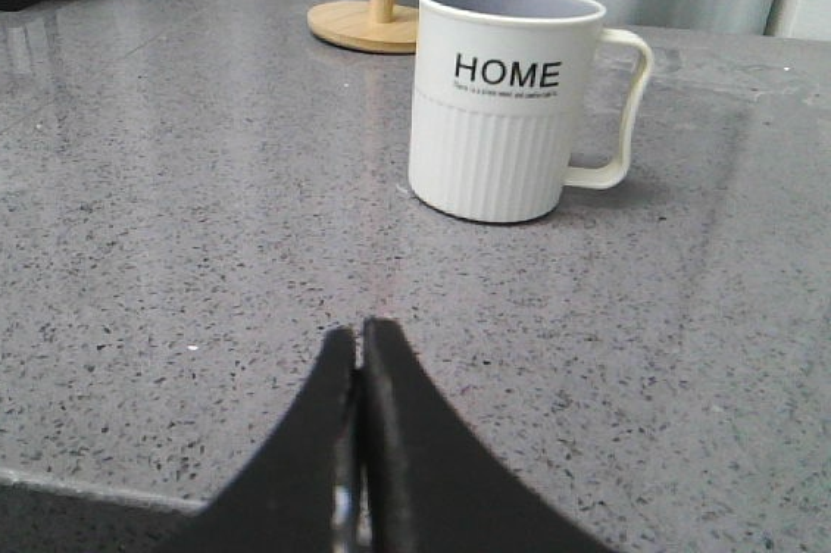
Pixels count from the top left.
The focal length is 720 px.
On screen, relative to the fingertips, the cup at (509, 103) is higher.
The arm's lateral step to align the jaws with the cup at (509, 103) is 6.1 cm right.
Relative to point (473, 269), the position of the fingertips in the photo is lower.
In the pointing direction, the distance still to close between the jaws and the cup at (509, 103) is 20.2 cm.
